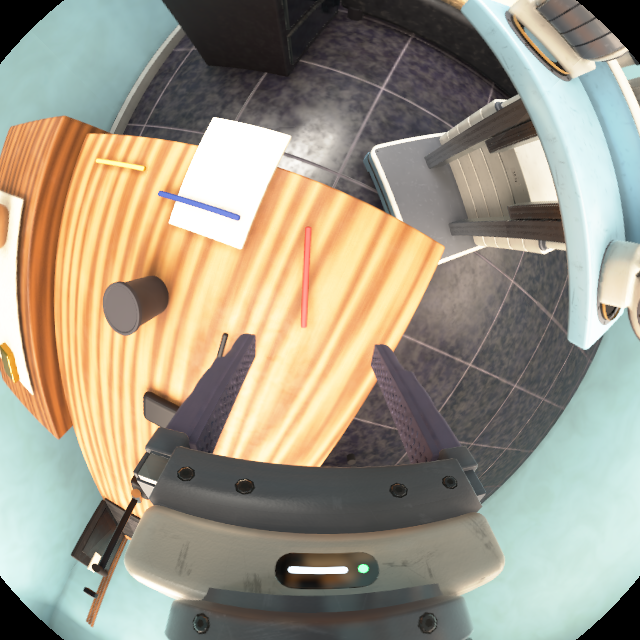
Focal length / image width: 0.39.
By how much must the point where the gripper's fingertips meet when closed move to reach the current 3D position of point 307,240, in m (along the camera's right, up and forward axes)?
(-0.017, 0.153, 0.230)

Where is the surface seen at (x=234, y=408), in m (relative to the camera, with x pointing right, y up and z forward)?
(-0.193, -0.200, 0.511)

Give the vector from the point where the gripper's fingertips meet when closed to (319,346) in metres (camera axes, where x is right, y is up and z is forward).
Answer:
(0.003, -0.029, 0.301)

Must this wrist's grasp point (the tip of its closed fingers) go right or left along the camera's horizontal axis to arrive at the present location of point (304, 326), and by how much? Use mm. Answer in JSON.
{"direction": "left", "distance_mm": 24}

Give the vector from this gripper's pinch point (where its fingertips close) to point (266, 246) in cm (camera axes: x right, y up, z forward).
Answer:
(-8.9, 14.8, 24.1)

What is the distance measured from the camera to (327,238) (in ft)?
1.33

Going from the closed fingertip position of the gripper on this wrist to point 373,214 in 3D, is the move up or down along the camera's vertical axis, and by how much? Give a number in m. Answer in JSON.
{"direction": "up", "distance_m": 0.204}

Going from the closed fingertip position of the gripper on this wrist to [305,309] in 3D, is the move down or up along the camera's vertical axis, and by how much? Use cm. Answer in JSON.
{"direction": "up", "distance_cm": 3.9}

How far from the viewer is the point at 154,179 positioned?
1.160ft

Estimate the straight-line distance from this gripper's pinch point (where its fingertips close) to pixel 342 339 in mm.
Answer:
302

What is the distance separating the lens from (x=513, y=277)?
1186 mm

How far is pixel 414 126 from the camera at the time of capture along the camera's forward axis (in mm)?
930

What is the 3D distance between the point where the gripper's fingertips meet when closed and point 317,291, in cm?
27.8

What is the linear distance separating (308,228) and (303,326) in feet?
0.56

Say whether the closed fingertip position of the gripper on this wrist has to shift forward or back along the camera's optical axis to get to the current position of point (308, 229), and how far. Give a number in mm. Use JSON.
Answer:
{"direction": "forward", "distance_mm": 224}

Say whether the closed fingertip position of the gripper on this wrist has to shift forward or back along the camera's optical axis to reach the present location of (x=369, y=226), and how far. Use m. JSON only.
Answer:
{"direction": "forward", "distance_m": 0.234}

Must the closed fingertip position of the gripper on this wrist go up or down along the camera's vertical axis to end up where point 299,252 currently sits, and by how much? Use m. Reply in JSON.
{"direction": "up", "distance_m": 0.137}

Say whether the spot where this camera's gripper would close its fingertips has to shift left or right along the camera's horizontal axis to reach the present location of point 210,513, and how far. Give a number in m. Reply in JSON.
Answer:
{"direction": "left", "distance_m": 0.020}
